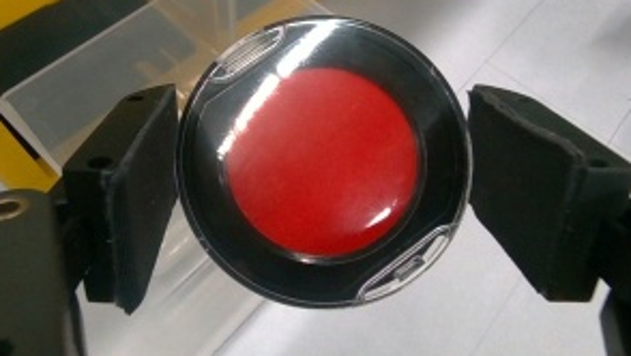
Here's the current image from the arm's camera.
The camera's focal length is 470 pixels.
Camera-to-round red-centred disc at pixel (323,161) range, in inches? Roughly is fine. Answer in JSON.
Answer:
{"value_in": 4}
Say how far the surface at (207,312) is from the surface at (398,18). Give it in inches. Roughly is fine. Answer in JSON.
Answer:
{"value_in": 10}
Depth to the surface at (277,245), please. Give it in inches. Roughly is fine. Answer in JSON.
Answer:
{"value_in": 3}
